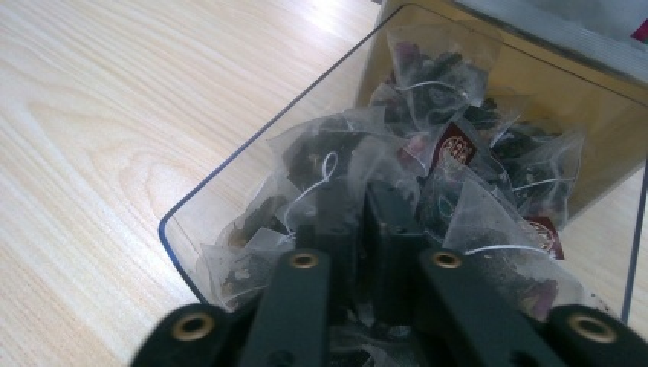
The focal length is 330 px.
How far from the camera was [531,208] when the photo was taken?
14.3 centimetres

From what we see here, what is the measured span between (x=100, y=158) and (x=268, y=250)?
0.136 m

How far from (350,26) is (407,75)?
0.221 m

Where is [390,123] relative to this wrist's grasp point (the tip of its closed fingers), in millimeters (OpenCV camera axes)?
(20, -33, 32)

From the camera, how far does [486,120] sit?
0.517ft

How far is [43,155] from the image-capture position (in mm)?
172

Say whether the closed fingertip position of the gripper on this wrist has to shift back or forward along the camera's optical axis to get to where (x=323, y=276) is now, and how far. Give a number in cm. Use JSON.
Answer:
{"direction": "back", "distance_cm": 4.7}

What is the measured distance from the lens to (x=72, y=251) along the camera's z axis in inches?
5.63

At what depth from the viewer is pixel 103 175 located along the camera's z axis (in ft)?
0.560

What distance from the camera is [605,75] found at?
0.375 ft

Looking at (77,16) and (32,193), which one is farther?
(77,16)

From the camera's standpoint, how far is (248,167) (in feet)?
0.378

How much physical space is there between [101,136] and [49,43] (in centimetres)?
10.8

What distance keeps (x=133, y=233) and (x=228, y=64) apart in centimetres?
15.3

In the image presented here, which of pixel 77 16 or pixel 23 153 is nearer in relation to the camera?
pixel 23 153

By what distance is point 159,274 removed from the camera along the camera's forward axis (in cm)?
14.4

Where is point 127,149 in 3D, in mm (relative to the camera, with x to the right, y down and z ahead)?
(-109, -19, 184)

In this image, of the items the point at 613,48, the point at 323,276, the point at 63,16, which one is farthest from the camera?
the point at 63,16

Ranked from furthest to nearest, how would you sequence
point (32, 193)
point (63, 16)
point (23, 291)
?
point (63, 16) > point (32, 193) > point (23, 291)

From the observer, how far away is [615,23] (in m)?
0.101

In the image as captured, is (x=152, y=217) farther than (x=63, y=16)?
No

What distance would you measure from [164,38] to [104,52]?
4.5cm

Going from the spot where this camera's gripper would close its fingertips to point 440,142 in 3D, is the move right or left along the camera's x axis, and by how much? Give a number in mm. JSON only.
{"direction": "right", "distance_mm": 39}

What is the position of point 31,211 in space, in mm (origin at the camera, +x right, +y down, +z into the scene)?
(-134, 13, 151)

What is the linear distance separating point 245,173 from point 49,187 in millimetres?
116

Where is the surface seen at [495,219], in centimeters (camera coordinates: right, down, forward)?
(4.2, 0.9, 8.1)

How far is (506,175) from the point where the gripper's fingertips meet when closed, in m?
0.073
